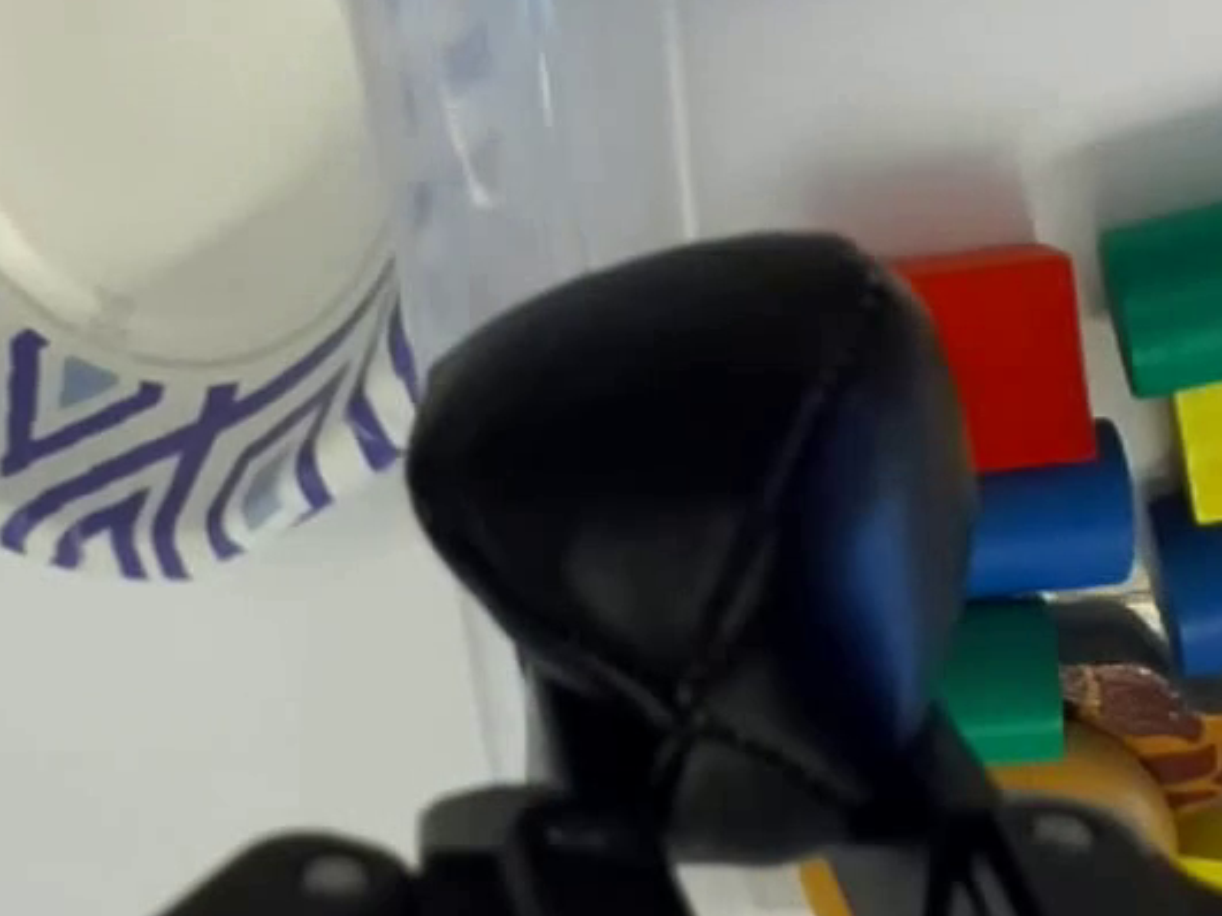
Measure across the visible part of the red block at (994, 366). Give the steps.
Real size ≈ 3.5 cm
Edge pixels: (981, 252), (1007, 467)
Size in the image = √((1007 − 981)² + (467 − 252)²) = 217 px
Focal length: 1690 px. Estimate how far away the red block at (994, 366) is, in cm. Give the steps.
Depth = focal length × real size / size in the image = 1690 × 3.5 / 217 = 27.3 cm
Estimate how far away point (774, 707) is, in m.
0.132
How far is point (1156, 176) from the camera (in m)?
0.278
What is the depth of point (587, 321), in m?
0.142
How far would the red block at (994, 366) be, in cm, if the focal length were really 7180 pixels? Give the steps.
Depth = focal length × real size / size in the image = 7180 × 3.5 / 217 = 115.8 cm
